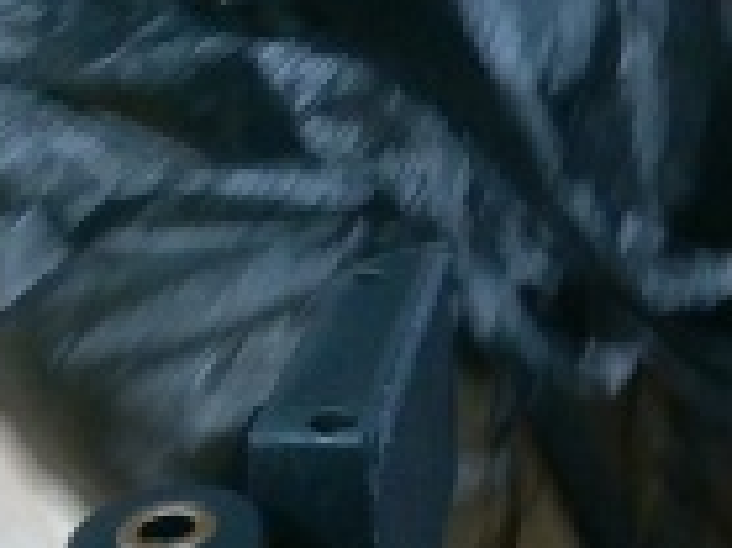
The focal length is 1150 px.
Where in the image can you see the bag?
(492, 55)

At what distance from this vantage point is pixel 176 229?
0.169 m

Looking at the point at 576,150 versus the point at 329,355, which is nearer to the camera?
the point at 329,355

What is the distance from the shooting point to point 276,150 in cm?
17.1

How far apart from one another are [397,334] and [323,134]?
8.8 cm

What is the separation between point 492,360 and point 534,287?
0.039 ft

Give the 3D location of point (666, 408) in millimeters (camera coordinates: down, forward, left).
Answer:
(17, 141, -38)

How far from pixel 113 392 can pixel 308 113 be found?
0.049 meters

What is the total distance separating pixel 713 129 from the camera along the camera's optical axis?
0.476ft

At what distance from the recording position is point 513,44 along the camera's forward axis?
0.159 m

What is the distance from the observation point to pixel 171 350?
15.7 centimetres

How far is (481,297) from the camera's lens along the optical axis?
148 millimetres

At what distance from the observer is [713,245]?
0.142 m

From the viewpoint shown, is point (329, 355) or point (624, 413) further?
point (624, 413)

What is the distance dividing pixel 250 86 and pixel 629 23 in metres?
0.058

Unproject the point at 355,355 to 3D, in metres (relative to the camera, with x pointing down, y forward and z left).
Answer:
(0.006, 0.084, 0.000)

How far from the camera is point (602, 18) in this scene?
0.156 m
